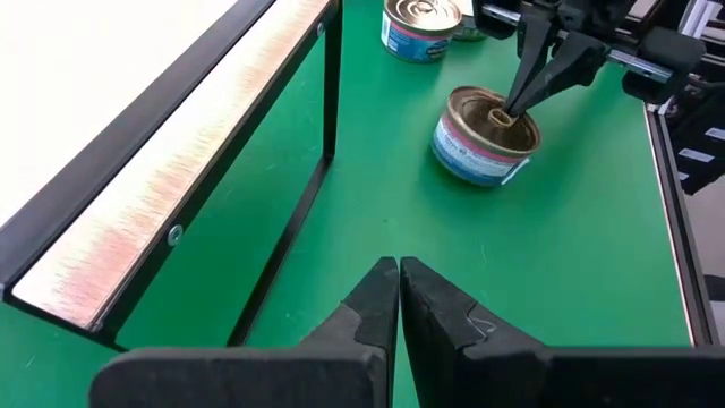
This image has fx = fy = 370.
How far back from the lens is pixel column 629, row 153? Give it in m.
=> 0.371
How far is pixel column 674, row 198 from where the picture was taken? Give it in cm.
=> 34.4
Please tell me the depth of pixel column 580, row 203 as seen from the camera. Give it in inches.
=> 12.9
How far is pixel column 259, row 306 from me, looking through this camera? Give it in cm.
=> 24.5
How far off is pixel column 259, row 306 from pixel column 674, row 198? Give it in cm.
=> 38.4
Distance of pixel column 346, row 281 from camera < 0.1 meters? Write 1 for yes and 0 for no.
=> 0
